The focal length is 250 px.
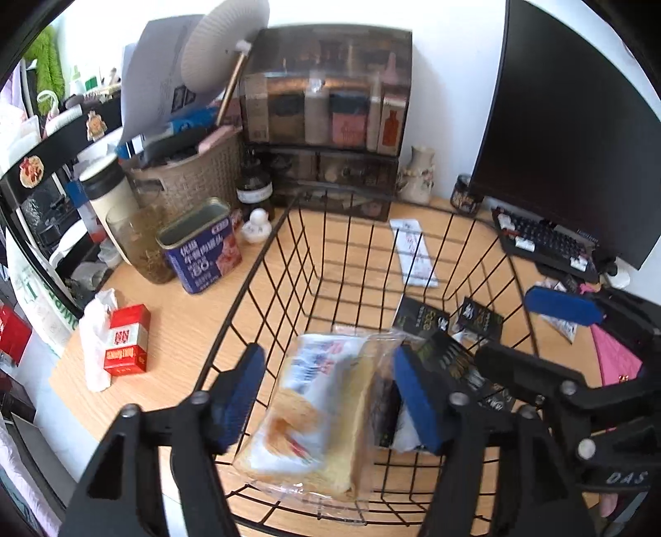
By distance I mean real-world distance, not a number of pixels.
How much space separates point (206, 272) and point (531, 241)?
546 mm

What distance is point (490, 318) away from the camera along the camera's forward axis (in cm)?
26.2

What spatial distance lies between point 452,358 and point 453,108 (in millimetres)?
434

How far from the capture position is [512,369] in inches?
3.18

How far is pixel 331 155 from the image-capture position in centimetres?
34.2

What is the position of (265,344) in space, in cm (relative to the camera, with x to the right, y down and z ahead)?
(-6.7, 6.8, 26.3)

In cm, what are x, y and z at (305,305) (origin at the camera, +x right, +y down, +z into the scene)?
(-2.7, 2.8, 29.9)

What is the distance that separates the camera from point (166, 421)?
6.4cm

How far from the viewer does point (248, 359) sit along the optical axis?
102 mm

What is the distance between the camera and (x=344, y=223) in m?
0.403

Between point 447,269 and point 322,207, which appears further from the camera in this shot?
point 322,207

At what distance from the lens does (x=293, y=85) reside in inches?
10.61

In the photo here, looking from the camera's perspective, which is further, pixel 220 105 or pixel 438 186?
pixel 438 186

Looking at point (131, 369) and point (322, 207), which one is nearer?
point (131, 369)

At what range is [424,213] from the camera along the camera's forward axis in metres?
0.437

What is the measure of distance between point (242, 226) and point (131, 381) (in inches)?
11.23

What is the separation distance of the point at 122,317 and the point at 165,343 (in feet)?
0.242

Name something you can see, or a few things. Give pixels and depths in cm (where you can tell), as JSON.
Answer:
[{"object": "red box", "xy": [126, 340], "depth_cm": 22.3}, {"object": "long white sachet", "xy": [414, 251]}, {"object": "black wire basket", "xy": [264, 257]}, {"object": "blue tin", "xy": [202, 251], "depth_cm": 27.0}, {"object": "keyboard", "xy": [545, 248]}]
